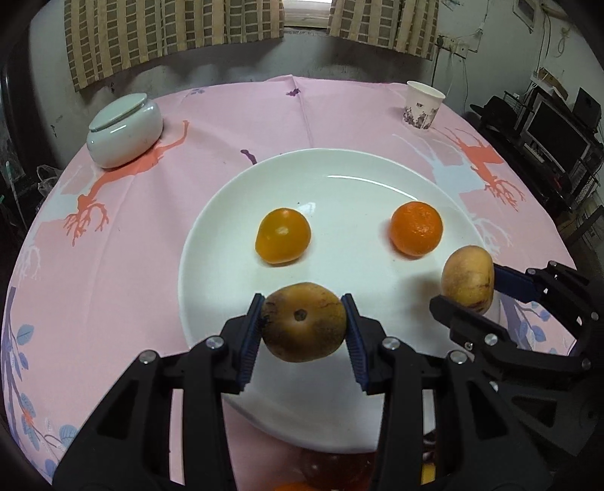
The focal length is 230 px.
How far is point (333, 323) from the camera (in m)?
0.098
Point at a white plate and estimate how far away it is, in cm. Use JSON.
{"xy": [339, 178], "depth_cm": 22.7}
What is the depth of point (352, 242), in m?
0.196
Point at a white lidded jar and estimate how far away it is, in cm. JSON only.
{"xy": [125, 130], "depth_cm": 22.8}
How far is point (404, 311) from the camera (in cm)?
16.1
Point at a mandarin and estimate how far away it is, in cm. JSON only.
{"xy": [415, 227], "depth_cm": 16.7}
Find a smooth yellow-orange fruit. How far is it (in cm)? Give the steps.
Position in the image: (281, 235)
Edges: (275, 265), (292, 209)
Apparent size = √((292 - 275)² + (265 - 209)²) = 59 px
Real size ≈ 4.3 cm
Distance from the camera = focal length × real size / apparent size = 230 × 4.3 / 59 = 16.8 cm
